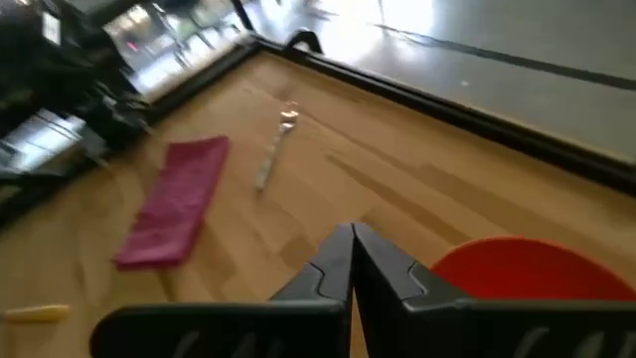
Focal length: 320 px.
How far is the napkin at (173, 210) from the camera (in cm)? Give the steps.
True span: about 22.9 cm
Endpoints: (146, 266), (209, 138)
Span in pixels = sqrt((209 - 146)^2 + (266 - 138)^2) = 143 px
Depth = focal length * true span / span in pixels = 320 * 22.9 / 143 = 51.2 cm
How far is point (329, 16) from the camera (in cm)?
301.6
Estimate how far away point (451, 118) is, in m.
0.43
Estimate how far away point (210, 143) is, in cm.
55.4
